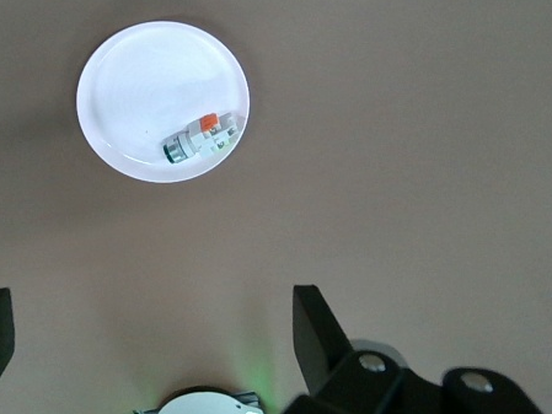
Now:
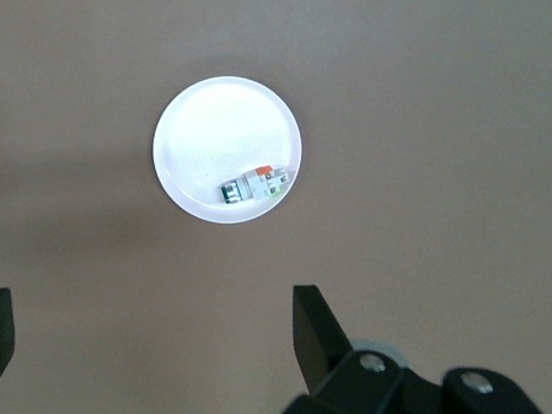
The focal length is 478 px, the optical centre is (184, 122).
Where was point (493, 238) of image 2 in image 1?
[468, 152]
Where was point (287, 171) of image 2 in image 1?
[235, 118]
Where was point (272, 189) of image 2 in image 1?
[220, 144]
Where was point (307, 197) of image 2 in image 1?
[263, 138]
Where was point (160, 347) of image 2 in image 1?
[131, 296]
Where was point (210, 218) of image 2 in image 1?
[158, 178]
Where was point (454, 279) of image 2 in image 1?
[425, 196]
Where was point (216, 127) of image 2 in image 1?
[148, 78]
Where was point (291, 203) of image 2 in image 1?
[247, 148]
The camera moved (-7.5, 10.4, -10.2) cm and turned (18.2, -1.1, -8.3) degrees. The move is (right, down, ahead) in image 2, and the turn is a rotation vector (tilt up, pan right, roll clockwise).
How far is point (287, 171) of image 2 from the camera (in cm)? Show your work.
In image 1: (235, 118)
Lens distortion: small
Without the rotation = (235, 118) rotated by (-18.2, 1.1, 8.3) degrees = (236, 283)
Parallax in y = 283 - 171 = 112 px
Pixels from centre = 283 - 122 = 161 px
Depth = (focal length * move down - pixels from centre * move ahead) / parallax = (478 * 10.4 - 161 * (-10.2)) / 112 = (4971.2 - (-1642.2)) / 112 = 6613.4 / 112 = 59.0 cm
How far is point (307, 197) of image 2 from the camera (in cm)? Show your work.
In image 1: (263, 138)
Lens distortion: small
Without the rotation = (263, 138) rotated by (-18.2, 1.1, 8.3) degrees = (263, 310)
Parallax in y = 310 - 197 = 113 px
Pixels from centre = 310 - 122 = 188 px
Depth = (focal length * move down - pixels from centre * move ahead) / parallax = (478 * 10.4 - 188 * (-10.2)) / 113 = (4971.2 - (-1917.6)) / 113 = 6888.8 / 113 = 61.0 cm
